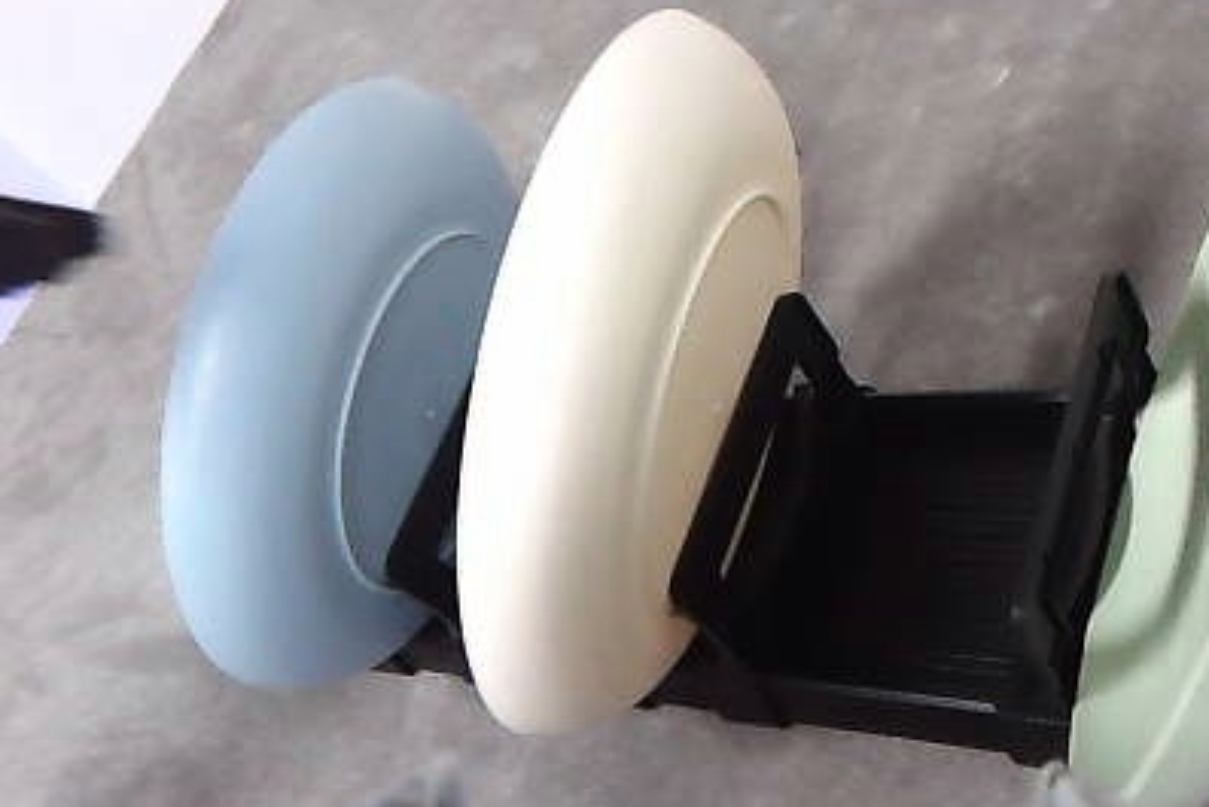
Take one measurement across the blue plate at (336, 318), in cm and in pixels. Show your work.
Physical span ≈ 18.4 cm
Opposite edges: (263, 682), (385, 79)
Apparent span = √((385 - 263)² + (682 - 79)²) = 615 px
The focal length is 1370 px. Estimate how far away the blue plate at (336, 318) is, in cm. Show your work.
Distance from the camera = focal length · physical span / apparent span = 1370 · 18.4 / 615 = 41.0 cm
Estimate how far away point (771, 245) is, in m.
0.380
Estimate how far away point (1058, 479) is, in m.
0.343
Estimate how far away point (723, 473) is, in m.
0.385
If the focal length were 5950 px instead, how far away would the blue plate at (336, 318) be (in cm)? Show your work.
Distance from the camera = focal length · physical span / apparent span = 5950 · 18.4 / 615 = 178.0 cm
